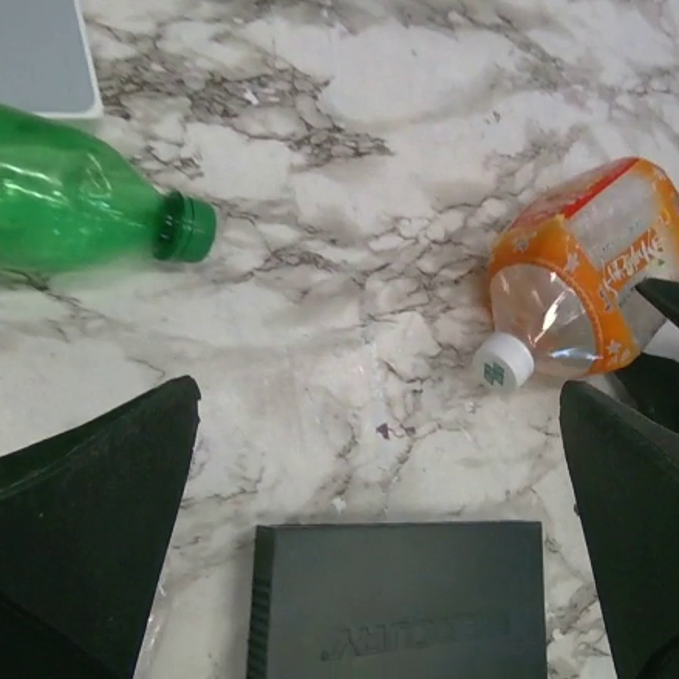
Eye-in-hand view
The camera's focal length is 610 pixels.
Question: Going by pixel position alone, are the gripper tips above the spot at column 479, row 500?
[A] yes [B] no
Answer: A

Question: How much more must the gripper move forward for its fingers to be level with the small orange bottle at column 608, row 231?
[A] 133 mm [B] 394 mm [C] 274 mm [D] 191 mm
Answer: D

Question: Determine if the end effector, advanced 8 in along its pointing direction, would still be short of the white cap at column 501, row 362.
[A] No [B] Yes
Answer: A

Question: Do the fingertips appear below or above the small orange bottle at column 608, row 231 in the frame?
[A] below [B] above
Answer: A

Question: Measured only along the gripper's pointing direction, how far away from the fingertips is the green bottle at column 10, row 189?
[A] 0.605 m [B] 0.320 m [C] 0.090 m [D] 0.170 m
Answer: C

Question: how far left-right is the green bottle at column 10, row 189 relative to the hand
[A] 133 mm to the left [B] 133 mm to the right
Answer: A

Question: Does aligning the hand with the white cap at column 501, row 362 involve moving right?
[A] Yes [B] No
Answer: A

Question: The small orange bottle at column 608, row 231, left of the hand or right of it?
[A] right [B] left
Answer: A

